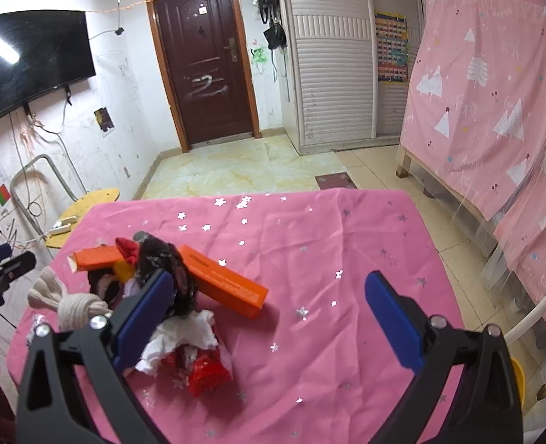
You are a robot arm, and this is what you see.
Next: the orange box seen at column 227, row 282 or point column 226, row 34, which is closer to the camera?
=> the orange box seen at column 227, row 282
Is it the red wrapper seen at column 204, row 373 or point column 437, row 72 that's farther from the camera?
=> point column 437, row 72
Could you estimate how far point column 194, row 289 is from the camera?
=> 16.2 cm
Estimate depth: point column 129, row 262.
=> 19.1 cm
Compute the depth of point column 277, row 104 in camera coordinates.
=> 226.8 cm
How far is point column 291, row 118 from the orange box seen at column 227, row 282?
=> 199.6 cm
